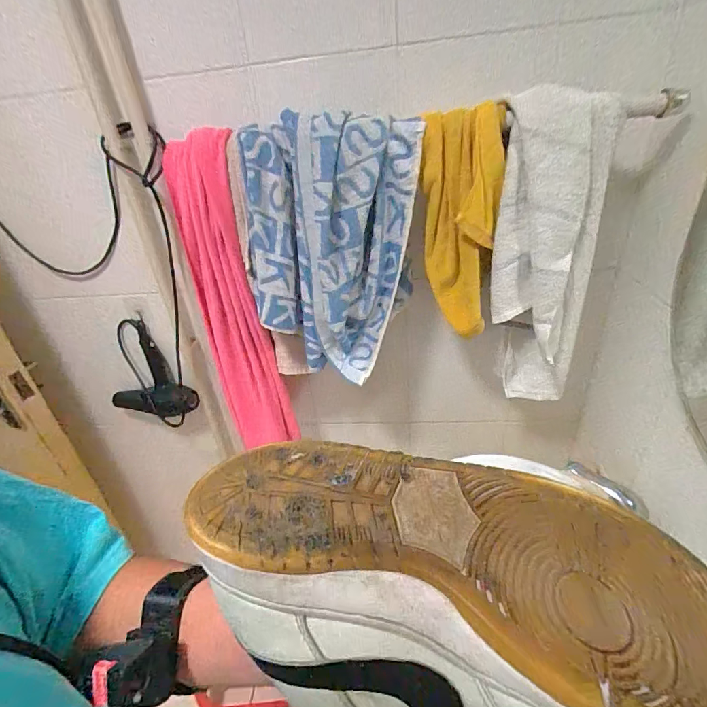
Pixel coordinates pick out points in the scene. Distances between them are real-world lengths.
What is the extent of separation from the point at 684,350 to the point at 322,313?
2.034 feet

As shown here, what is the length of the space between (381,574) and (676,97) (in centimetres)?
72.6

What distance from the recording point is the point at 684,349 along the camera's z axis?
67.9 centimetres

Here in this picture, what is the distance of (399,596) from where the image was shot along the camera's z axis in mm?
176

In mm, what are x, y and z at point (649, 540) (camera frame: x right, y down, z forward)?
(144, 91, 195)

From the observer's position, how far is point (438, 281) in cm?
72.1

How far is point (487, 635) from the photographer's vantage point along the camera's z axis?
0.527 feet

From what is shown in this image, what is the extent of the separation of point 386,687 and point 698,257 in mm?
784

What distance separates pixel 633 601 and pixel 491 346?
0.58 meters

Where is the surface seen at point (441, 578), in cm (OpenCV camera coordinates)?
(3.8, 9.8, 17.4)

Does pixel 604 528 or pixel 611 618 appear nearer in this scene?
pixel 611 618

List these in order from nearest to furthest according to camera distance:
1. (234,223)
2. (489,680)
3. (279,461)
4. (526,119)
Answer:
(489,680) < (279,461) < (526,119) < (234,223)

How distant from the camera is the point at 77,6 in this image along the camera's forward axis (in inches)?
23.95

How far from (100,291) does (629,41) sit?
1090mm

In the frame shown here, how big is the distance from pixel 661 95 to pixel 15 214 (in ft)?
3.78

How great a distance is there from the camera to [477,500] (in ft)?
0.67

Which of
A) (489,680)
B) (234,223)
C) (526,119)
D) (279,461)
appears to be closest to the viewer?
(489,680)

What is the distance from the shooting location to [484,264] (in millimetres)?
653

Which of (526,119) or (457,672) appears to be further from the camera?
(526,119)

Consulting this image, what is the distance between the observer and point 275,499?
202mm

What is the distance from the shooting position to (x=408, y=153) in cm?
58.7

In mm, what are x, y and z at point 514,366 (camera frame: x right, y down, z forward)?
(303, 24, 748)

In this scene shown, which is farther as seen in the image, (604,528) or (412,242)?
(412,242)
